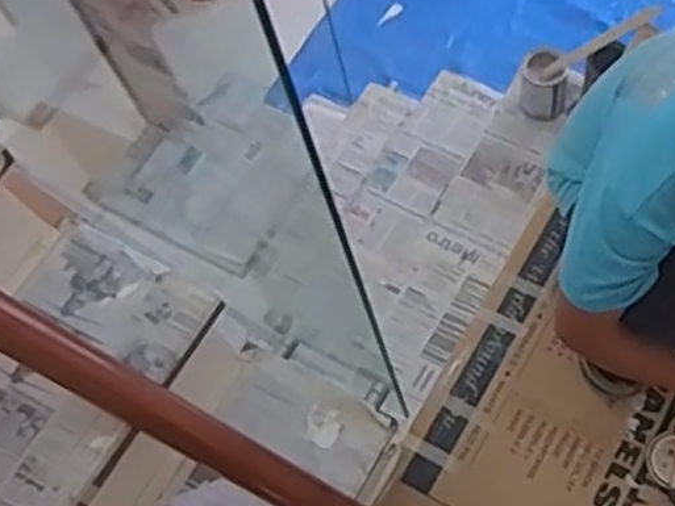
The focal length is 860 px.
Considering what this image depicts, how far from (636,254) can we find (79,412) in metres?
0.757

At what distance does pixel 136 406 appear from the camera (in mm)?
1159

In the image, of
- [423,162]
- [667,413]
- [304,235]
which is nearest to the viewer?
[667,413]

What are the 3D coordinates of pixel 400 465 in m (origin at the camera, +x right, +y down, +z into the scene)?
(0.110, 0.371, 1.463)

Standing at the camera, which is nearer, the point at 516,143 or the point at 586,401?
the point at 586,401

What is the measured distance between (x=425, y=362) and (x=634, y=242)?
0.781m

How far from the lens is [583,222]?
112.4 centimetres

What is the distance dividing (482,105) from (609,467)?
3.927 feet

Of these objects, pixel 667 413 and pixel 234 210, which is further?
pixel 234 210

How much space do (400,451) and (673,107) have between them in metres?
0.751

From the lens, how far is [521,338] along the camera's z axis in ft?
4.981

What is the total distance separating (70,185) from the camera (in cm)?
165.8

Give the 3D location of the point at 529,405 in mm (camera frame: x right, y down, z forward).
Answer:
(339, 270, 1469)

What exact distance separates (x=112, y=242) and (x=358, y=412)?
1.420 feet

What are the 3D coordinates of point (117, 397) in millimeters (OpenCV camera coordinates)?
(-281, 191, 1153)

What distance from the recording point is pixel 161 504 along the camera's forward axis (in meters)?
1.305

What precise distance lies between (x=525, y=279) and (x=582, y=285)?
0.434 m

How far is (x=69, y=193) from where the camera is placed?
164.1 cm

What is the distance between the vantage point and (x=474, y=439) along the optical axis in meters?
1.462

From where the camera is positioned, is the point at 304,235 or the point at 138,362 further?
the point at 304,235

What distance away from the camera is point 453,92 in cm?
234.1

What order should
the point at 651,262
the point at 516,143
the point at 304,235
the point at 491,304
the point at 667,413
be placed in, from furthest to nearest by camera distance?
the point at 304,235
the point at 516,143
the point at 491,304
the point at 667,413
the point at 651,262

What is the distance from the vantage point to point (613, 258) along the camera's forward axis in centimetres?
110.5
